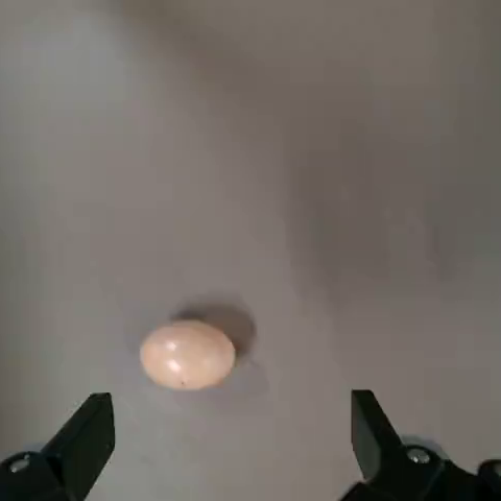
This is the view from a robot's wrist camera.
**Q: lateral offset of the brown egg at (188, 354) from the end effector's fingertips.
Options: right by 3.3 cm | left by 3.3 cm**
left by 3.3 cm

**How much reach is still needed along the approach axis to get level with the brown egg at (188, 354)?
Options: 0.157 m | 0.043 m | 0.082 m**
0.082 m

